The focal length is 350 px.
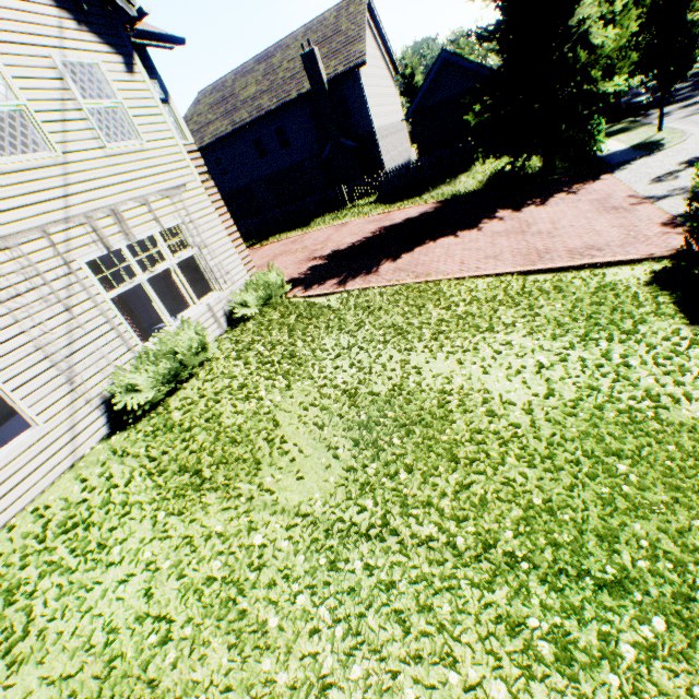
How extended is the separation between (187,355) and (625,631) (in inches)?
294

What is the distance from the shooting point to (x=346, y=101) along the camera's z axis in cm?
2273

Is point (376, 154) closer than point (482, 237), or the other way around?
point (482, 237)

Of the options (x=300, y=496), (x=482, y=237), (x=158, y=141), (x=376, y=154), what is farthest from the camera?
(x=376, y=154)

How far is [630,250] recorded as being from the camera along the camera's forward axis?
326 inches

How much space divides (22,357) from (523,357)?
8.06 metres

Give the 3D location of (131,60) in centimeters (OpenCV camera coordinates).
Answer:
(-486, -644, 779)

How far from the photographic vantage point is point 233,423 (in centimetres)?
564

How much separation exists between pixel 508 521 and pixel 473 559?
1.83 feet

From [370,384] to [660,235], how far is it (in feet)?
27.6

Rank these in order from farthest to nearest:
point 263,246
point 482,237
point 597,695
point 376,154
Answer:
point 376,154 → point 263,246 → point 482,237 → point 597,695

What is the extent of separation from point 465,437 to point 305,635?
287 centimetres

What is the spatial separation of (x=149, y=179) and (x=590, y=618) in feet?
33.2

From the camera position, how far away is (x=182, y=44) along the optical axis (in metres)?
8.98

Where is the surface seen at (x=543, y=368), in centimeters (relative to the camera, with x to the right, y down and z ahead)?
(306, 30, 551)

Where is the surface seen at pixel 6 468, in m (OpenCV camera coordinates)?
(-5.10, 1.76, 5.19)

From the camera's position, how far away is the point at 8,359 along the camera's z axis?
17.6ft

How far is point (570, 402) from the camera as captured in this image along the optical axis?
4.83 meters

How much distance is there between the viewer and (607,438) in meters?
4.24

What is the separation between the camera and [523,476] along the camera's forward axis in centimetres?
400

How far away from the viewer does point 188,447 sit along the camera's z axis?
517 cm

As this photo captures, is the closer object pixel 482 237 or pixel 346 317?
pixel 346 317
